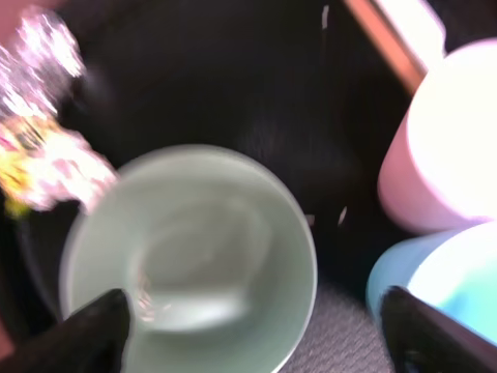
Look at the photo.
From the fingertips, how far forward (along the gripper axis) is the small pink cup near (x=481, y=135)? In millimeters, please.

Approx. 55 mm.

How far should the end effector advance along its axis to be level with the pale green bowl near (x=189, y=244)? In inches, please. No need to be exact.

4 in.

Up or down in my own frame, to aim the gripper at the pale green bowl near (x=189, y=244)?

To aim directly at the pale green bowl near (x=189, y=244), the end effector must shift, in its own frame, down.

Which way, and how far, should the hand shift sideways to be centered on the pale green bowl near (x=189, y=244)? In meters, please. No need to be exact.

It comes to 0.04 m left.

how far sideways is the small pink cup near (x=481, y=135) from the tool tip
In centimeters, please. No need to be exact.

For the small pink cup near (x=481, y=135): 9 cm right.

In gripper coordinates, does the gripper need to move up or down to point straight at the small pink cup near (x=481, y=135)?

In the end effector's frame, pointing straight at the small pink cup near (x=481, y=135) requires the gripper to move up.

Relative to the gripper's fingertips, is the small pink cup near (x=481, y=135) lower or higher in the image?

The small pink cup near (x=481, y=135) is higher in the image.

